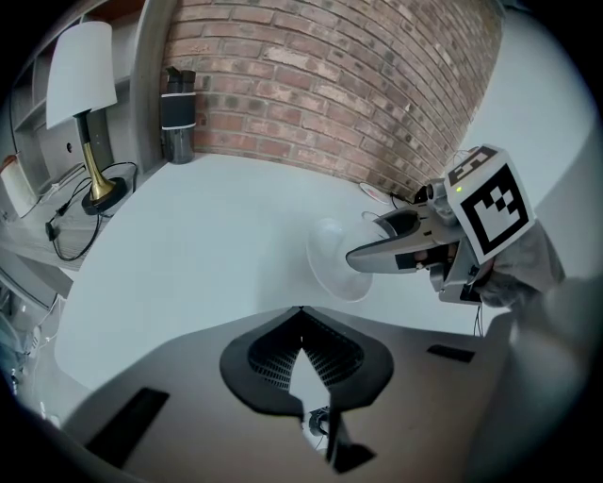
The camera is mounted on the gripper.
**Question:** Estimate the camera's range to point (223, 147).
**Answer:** Around 38.9 cm.

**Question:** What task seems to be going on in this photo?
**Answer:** A gripper on the right seems to be handling a white object on the white table.

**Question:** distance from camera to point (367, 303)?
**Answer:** About 19.3 cm from the camera.

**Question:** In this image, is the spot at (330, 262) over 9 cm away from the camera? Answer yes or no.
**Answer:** yes

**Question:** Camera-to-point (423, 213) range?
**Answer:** Looks like 13.6 cm.

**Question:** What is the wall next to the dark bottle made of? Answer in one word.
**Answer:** Brick

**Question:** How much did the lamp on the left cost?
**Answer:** The photo doesn't show the lamp's price, so I can't tell.

